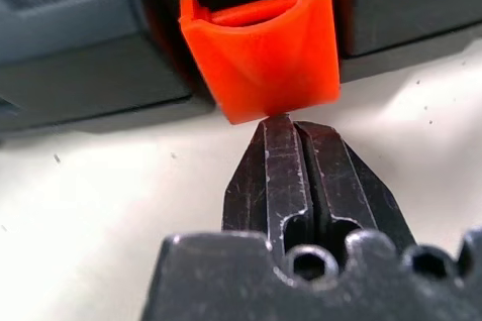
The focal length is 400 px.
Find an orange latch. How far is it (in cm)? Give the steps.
Position in the image: (261, 54)
Opposite edges: (195, 63), (335, 27)
Size in the image = sqrt((335 - 195)^2 + (63 - 27)^2) = 145 px
Physical size ≈ 2.6 cm
Distance = focal length * physical size / size in the image = 400 * 2.6 / 145 = 7.2 cm
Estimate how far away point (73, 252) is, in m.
0.119
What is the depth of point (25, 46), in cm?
6.9
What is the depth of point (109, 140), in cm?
12.4
